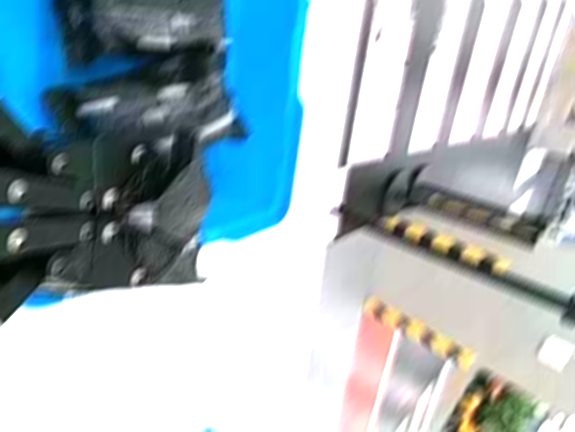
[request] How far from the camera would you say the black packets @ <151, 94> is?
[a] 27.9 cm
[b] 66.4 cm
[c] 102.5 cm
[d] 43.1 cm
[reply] a
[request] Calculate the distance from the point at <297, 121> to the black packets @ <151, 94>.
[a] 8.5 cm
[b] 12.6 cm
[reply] b
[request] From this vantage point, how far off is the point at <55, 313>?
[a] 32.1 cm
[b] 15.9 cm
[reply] a
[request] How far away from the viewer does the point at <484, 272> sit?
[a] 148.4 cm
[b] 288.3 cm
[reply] a
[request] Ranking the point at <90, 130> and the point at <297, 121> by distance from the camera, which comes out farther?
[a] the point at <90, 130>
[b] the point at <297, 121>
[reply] b
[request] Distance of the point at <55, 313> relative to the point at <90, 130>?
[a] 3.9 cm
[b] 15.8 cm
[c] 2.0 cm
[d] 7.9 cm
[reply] b
